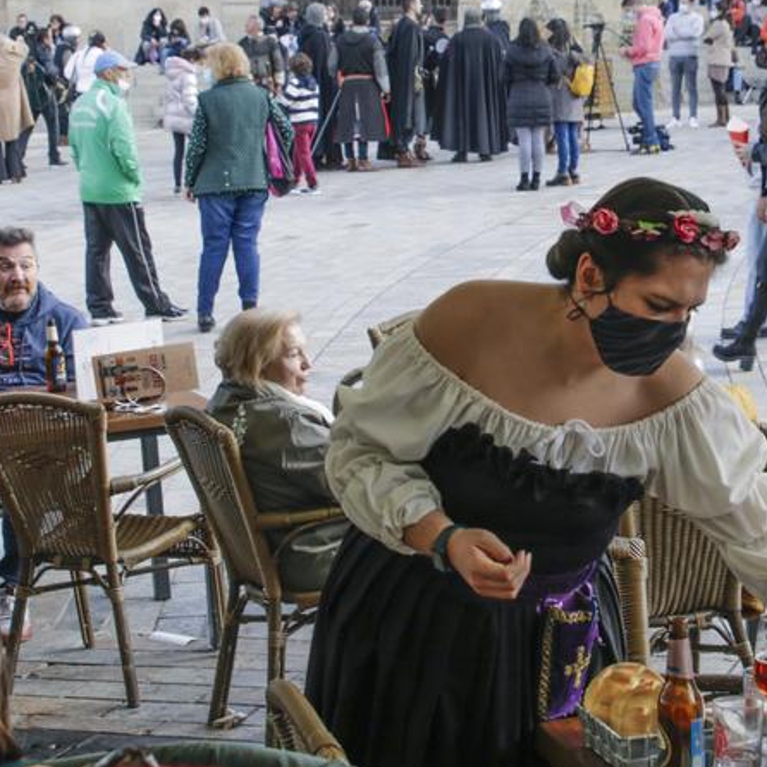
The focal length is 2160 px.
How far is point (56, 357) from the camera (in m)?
6.67
